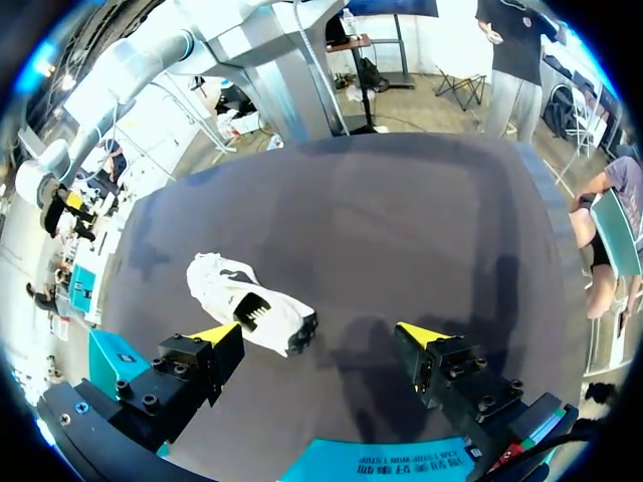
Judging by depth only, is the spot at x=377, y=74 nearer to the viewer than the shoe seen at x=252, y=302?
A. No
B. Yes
A.
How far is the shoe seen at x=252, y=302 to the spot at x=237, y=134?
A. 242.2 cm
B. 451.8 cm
A.
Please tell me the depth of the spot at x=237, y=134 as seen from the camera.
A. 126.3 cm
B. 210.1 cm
B.
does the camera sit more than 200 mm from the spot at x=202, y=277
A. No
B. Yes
B.
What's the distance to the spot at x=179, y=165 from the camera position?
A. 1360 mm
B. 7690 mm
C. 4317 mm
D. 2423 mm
D.
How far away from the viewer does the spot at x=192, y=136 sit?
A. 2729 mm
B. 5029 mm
A.
